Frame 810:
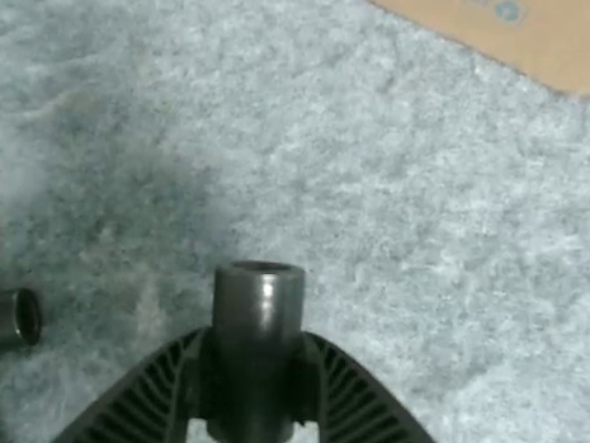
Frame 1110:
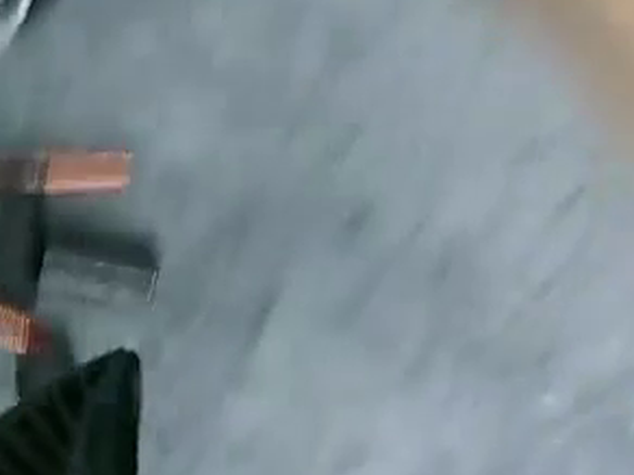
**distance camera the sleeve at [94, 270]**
28.8 cm

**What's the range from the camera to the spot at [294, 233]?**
30.1 cm

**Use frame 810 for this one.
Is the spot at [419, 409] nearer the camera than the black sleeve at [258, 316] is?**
no

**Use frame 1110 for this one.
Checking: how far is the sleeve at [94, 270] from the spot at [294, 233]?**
6.2 cm

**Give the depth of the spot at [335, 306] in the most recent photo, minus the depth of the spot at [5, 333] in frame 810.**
14.2 cm

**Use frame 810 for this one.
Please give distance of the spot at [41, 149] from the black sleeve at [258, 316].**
11.4 cm

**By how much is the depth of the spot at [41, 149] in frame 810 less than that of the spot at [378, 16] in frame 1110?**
12.8 cm

